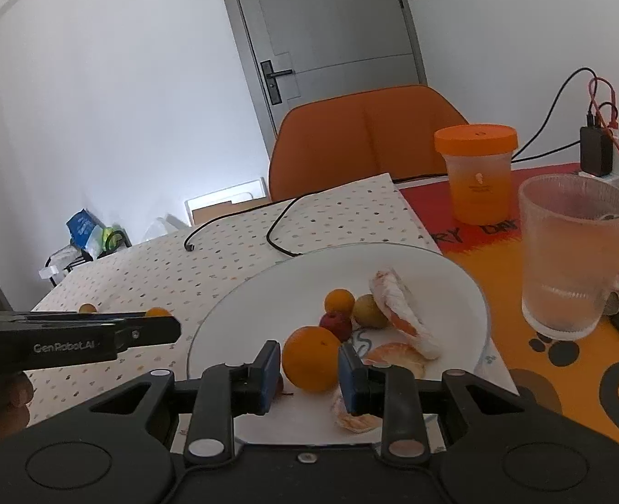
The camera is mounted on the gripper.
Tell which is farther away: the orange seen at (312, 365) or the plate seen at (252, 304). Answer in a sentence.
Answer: Given the orange seen at (312, 365) and the plate seen at (252, 304), the farther one from the lens is the plate.
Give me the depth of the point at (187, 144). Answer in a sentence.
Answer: The point at (187, 144) has a depth from the camera of 166.4 centimetres.
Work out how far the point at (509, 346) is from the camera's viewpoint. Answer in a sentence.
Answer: From where the picture was taken, the point at (509, 346) is about 20.1 centimetres away.
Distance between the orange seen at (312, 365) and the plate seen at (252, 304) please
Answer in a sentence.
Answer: The direct distance between the orange seen at (312, 365) and the plate seen at (252, 304) works out to 9.9 centimetres.
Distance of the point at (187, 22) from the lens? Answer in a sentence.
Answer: Looking through the camera, the point at (187, 22) is about 137.4 centimetres away.
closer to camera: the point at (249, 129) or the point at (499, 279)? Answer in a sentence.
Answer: Measured from the camera, the closer of the point at (249, 129) and the point at (499, 279) is the point at (499, 279).
